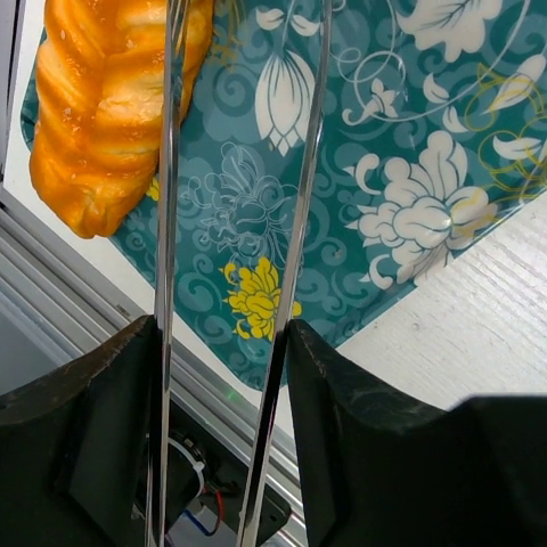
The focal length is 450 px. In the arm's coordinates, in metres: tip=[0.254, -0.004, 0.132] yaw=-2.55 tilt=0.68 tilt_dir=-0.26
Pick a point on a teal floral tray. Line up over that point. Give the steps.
Teal floral tray: at (465, 105)
Going straight down, the gripper lands at: (330, 236)
Error right in the image ≈ 0.056 m
Error up in the image ≈ 0.069 m
Image right, in the arm's axes = (cos(yaw), sin(yaw)) = (cos(-2.55), sin(-2.55)) = (-0.830, -0.558)
Image up, in the arm's axes = (-sin(yaw), cos(yaw)) = (0.558, -0.830)
Move = error right × image right + error up × image up = 0.056 × (-0.830, -0.558) + 0.069 × (0.558, -0.830) = (-0.008, -0.089) m
Target = tip + move = (0.254, -0.004) + (-0.008, -0.089) = (0.246, -0.093) m
Length of the move = √((-0.008)² + (-0.089)²) = 0.089 m
Lined up to begin with (within 0.02 m)? 0.089 ≥ 0.02, so no
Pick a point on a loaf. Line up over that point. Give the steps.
Loaf: at (100, 59)
Going straight down, the gripper lands at: (330, 236)
Error right in the image ≈ -0.128 m
Error up in the image ≈ 0.091 m
Image right, in the arm's axes = (cos(yaw), sin(yaw)) = (cos(-2.55), sin(-2.55)) = (-0.830, -0.558)
Image up, in the arm's axes = (-sin(yaw), cos(yaw)) = (0.558, -0.830)
Move = error right × image right + error up × image up = -0.128 × (-0.830, -0.558) + 0.091 × (0.558, -0.830) = (0.157, -0.004) m
Target = tip + move = (0.254, -0.004) + (0.157, -0.004) = (0.411, -0.008) m
Length of the move = √(0.157² + (-0.004)²) = 0.157 m
Lined up to begin with (within 0.02 m)? 0.157 ≥ 0.02, so no
